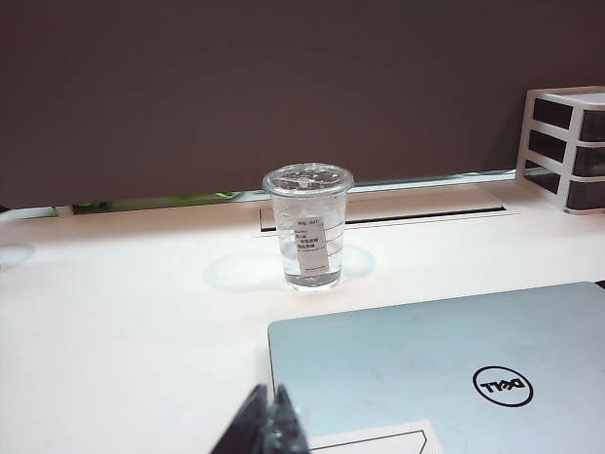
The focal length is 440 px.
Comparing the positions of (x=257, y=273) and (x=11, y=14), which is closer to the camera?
(x=257, y=273)

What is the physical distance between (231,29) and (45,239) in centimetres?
39.7

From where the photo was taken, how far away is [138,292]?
49.2 centimetres

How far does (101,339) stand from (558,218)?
1.961 feet

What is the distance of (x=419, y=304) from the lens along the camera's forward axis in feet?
1.337

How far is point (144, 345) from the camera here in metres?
0.407

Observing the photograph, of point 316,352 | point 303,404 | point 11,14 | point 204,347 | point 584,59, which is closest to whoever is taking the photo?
point 303,404

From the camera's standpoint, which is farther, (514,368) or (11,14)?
(11,14)

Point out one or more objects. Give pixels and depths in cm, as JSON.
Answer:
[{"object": "lid", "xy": [451, 371], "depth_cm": 32.6}]

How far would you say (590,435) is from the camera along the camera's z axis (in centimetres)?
27.0

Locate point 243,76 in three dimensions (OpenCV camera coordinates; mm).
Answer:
(-87, -223, 659)

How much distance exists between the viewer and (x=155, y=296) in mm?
484

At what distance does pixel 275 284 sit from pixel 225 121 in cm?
31.1

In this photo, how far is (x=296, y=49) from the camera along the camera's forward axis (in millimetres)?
649

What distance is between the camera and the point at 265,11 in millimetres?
623

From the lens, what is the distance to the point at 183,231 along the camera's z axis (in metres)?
0.642

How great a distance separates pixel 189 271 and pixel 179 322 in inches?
4.12

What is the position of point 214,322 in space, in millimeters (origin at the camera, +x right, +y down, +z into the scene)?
(-86, 93, 434)
